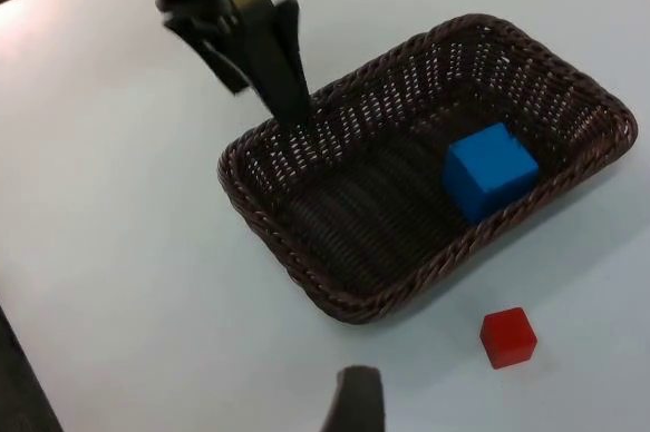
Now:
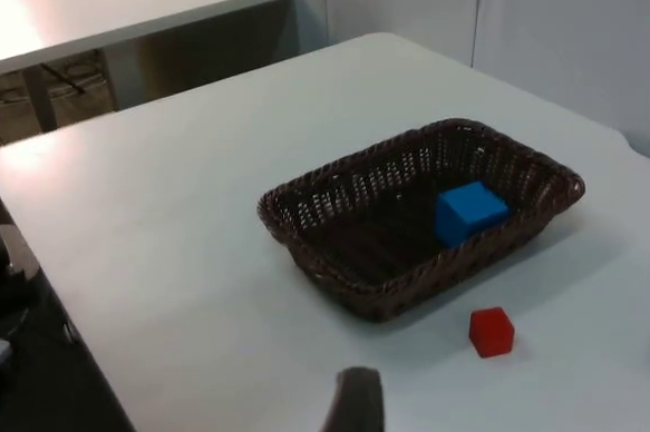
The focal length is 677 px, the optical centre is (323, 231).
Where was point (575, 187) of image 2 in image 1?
[625, 130]
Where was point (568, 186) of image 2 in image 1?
[615, 127]
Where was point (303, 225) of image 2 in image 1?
[279, 177]
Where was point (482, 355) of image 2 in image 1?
[495, 365]
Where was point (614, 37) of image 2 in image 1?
out of view
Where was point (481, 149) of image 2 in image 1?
[505, 59]
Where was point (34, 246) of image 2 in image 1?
out of view
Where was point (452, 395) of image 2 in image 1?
[457, 423]
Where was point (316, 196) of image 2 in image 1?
[293, 140]
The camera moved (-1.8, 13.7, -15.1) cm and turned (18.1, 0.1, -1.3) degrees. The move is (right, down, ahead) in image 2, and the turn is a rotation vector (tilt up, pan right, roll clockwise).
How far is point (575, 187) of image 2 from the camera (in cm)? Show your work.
In image 1: (625, 130)
Lens distortion: small
Corrected for the turn = (625, 130) rotated by (-18.1, -0.1, 1.3) degrees = (625, 353)
Disparity in y = 353 - 187 = 166 px
Pixels from centre = 353 - 231 = 122 px
Depth = (focal length * move down - pixels from centre * move ahead) / disparity = (677 * 13.7 - 122 * (-15.1)) / 166 = (9274.9 - (-1842.2)) / 166 = 11117.1 / 166 = 67.0 cm
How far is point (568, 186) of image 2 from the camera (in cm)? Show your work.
In image 1: (615, 127)
Lens distortion: small
Corrected for the turn = (615, 127) rotated by (-18.1, -0.1, 1.3) degrees = (614, 349)
Disparity in y = 349 - 186 = 163 px
Pixels from centre = 349 - 231 = 118 px
Depth = (focal length * move down - pixels from centre * move ahead) / disparity = (677 * 13.7 - 118 * (-15.1)) / 163 = (9274.9 - (-1781.8)) / 163 = 11056.7 / 163 = 67.8 cm
